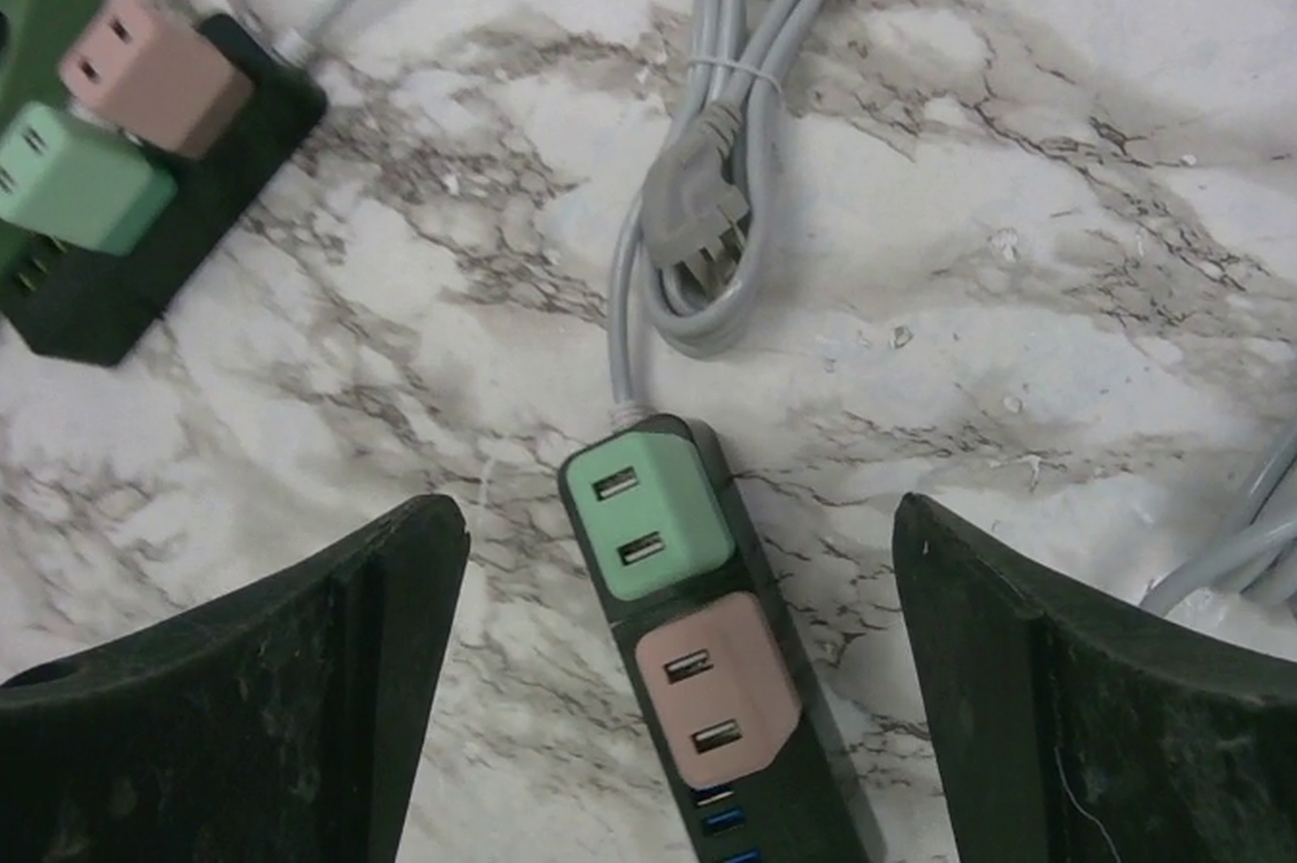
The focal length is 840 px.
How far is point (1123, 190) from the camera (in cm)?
26.3
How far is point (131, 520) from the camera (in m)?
0.355
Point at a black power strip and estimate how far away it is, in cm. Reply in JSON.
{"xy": [85, 298], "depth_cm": 33.4}
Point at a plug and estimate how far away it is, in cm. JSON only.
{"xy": [68, 181], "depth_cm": 29.2}
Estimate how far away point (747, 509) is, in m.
0.283
